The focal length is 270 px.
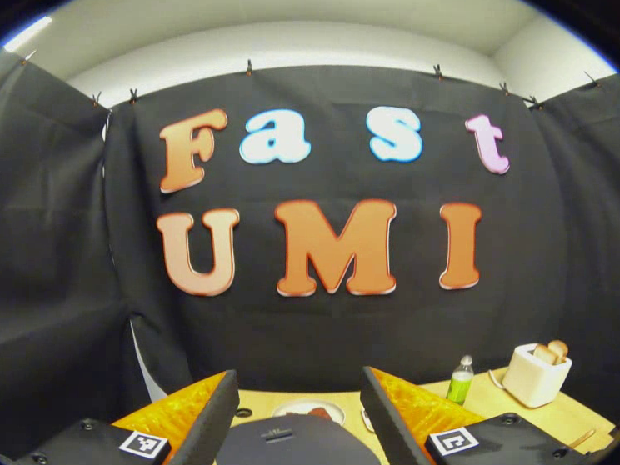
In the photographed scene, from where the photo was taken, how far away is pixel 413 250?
765 mm

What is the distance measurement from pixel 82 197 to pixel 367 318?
1.131 m

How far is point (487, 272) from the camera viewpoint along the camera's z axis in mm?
732

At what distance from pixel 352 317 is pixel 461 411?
730 millimetres

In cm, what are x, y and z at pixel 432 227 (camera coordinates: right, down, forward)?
(38.0, -2.4, 76.3)

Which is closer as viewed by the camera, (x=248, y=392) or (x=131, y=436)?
(x=131, y=436)

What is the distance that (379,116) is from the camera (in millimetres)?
809

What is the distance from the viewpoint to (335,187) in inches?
31.71

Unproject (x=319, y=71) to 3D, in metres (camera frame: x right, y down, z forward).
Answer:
(0.048, -0.709, 0.849)

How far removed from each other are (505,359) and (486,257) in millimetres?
469

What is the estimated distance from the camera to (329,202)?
2.638 feet

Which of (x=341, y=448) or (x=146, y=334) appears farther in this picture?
(x=146, y=334)

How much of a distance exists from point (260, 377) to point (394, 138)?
3.436ft

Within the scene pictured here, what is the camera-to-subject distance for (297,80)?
0.853 meters

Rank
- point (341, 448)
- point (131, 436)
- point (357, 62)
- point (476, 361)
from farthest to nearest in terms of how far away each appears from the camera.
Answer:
point (357, 62) > point (476, 361) > point (341, 448) > point (131, 436)

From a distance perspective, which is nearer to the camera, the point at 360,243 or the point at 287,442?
the point at 287,442

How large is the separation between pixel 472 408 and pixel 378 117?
1.067 m

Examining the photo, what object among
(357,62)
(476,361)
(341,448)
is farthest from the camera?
(357,62)

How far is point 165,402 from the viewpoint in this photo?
8.9 centimetres

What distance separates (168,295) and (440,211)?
1.063 meters

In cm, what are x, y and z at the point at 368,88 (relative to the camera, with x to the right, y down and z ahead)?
(21.8, -59.7, 82.2)

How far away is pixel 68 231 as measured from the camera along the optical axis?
0.624 meters

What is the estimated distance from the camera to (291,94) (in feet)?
2.787
